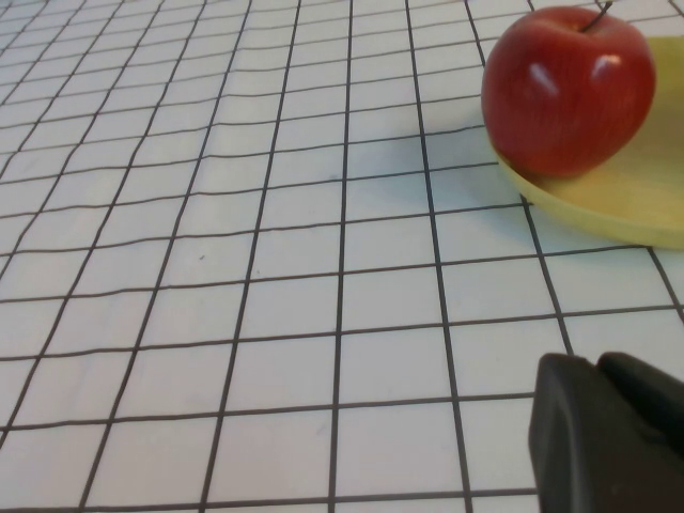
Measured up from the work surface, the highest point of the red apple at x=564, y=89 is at 3.1 inches.
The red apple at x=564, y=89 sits 11.5 inches from the camera.
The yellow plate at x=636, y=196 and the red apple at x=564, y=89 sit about 2.8 inches from each other.
